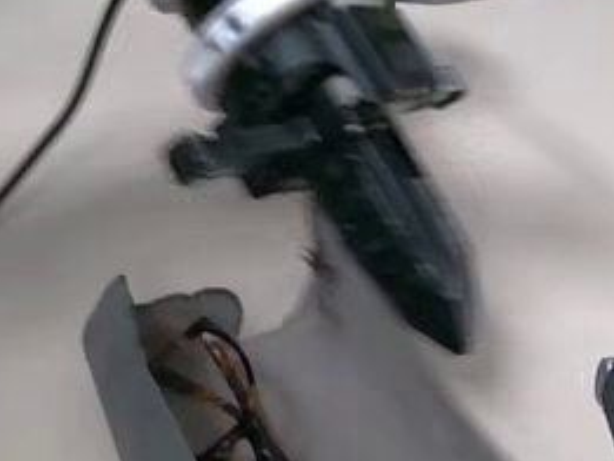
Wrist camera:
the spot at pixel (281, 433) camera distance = 28.7 centimeters
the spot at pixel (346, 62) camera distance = 27.1 centimeters
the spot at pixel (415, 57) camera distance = 28.9 centimeters
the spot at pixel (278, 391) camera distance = 30.4 centimeters
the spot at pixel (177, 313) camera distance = 29.2 centimeters
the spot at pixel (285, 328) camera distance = 32.9 centimeters
